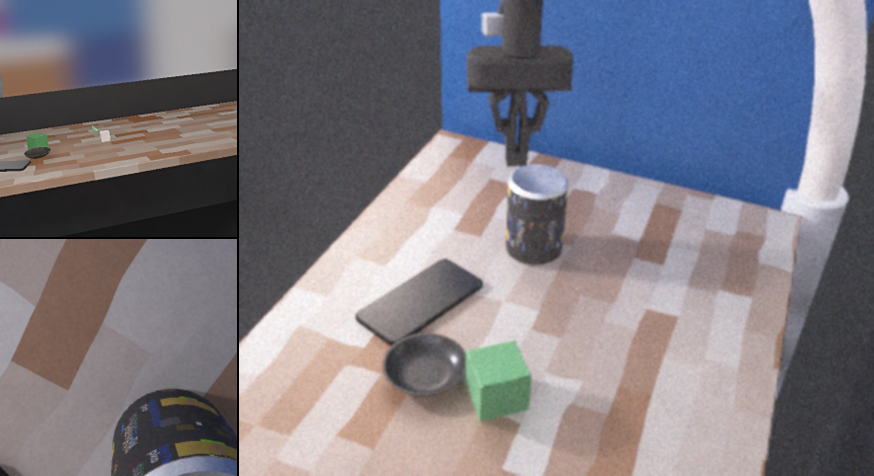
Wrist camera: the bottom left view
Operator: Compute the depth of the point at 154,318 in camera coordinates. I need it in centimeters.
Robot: About 25.0 cm
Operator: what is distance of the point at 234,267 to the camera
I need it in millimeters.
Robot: About 245 mm
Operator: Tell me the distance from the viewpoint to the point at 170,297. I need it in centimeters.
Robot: About 24.8 cm
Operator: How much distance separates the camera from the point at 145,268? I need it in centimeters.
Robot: About 24.5 cm
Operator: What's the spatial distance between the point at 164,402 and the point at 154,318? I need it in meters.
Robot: About 0.053 m
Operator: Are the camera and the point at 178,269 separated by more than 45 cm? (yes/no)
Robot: No
